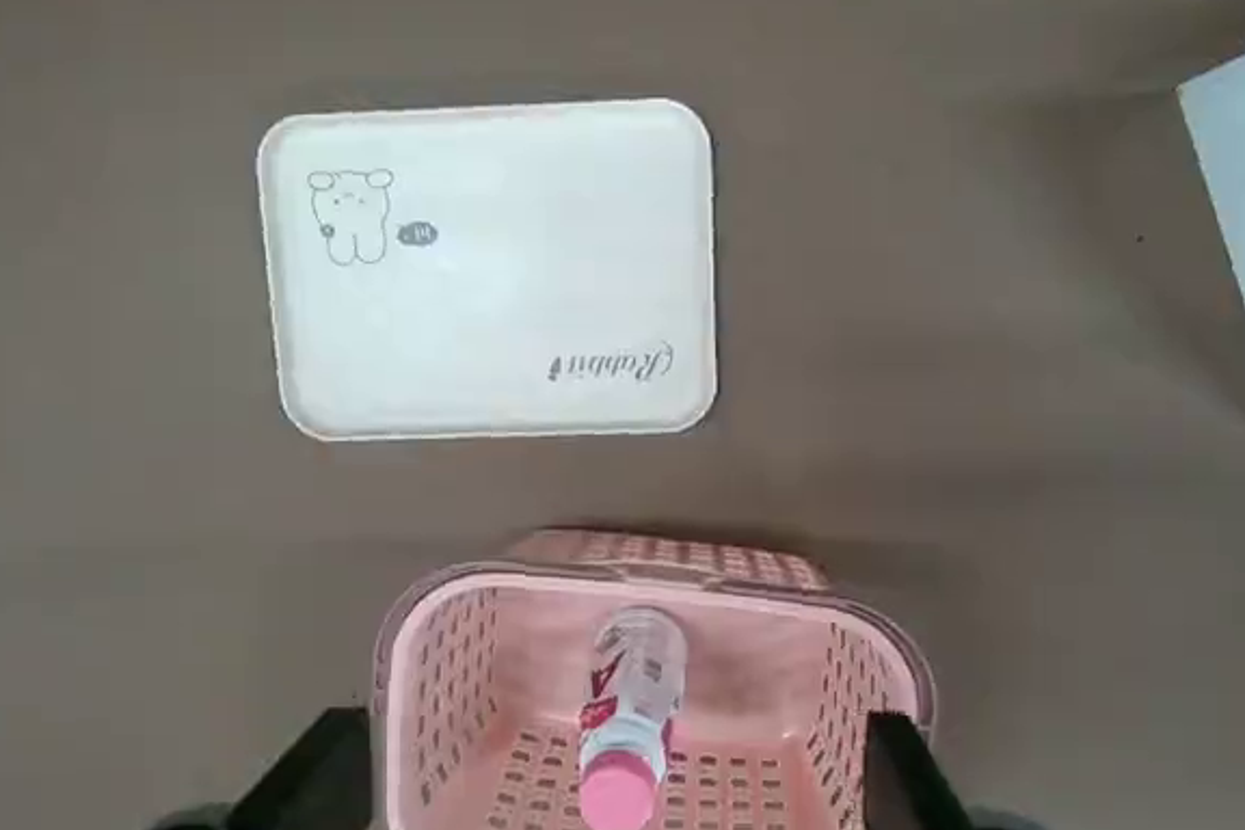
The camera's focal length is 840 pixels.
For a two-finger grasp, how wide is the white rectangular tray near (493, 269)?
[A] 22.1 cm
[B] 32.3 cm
A
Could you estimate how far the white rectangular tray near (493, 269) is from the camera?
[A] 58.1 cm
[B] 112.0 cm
A
